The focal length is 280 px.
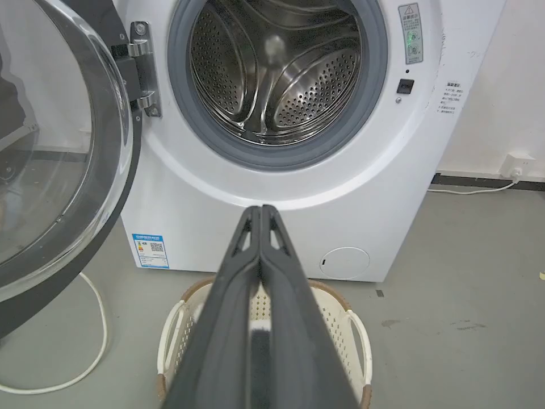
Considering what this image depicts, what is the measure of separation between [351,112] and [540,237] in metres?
0.93

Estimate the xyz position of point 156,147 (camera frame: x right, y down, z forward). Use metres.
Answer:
(-0.209, -0.102, 0.493)

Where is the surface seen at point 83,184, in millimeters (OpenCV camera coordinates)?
(-246, -25, 352)

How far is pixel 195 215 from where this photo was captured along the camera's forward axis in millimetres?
572

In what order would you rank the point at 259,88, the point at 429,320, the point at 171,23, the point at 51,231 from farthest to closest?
the point at 259,88
the point at 429,320
the point at 171,23
the point at 51,231

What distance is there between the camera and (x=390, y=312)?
0.66 m

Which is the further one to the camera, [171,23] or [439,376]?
[439,376]

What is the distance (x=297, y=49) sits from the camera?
2.386 feet

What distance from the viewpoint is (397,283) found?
0.73 metres

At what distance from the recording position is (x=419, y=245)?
2.800 ft

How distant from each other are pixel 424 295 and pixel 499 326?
17.2cm

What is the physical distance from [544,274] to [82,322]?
3.978 ft

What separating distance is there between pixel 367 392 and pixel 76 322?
58.9 cm

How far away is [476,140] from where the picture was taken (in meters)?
1.04

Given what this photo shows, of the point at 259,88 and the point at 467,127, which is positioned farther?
the point at 467,127

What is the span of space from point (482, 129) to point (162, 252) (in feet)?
3.84

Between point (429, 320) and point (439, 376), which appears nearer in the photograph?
point (439, 376)

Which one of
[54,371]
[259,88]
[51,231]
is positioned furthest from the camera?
[259,88]

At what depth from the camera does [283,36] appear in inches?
27.96

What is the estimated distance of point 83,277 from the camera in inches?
26.34

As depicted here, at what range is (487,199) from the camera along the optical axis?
1082mm

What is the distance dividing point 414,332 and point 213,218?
51.3 centimetres

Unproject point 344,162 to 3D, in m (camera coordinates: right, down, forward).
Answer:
(0.133, -0.078, 0.515)
